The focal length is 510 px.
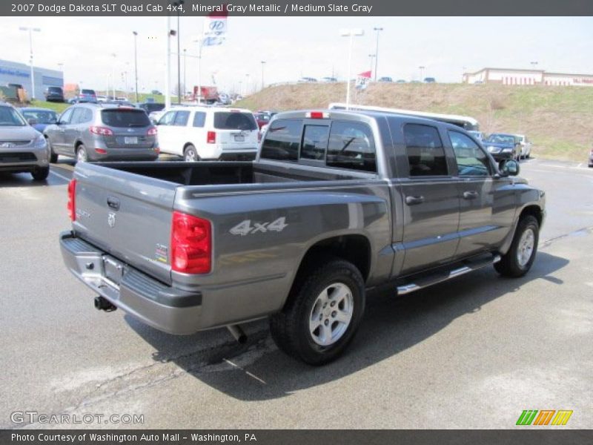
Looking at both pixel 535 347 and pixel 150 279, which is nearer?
pixel 150 279

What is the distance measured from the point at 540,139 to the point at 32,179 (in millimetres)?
44074

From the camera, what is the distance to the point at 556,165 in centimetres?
2883

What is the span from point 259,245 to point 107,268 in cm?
123

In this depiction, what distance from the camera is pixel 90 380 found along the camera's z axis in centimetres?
349

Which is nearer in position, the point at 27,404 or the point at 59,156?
the point at 27,404

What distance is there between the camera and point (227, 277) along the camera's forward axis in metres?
3.11

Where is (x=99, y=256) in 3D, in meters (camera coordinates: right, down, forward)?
(-1.43, 0.25, 3.74)

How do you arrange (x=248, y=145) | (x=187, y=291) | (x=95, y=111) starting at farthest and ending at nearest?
(x=248, y=145) → (x=95, y=111) → (x=187, y=291)

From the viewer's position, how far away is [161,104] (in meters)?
43.6

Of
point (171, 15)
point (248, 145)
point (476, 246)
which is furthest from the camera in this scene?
point (171, 15)

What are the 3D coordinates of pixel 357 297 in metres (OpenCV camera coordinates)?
(0.47, 0.58, 3.96)

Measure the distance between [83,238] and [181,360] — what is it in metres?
1.28

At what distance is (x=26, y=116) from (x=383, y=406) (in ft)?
63.1

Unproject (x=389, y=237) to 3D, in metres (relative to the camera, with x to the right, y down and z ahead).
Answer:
(0.76, 0.12, 4.21)

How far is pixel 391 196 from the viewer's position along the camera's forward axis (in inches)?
166

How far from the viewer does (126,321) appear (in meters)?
4.50

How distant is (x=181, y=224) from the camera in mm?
2996

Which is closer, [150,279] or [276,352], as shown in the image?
[150,279]

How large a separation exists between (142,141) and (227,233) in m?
11.1

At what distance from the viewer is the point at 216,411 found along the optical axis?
321cm

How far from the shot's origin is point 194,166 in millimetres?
5148

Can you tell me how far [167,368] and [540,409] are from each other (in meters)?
2.59
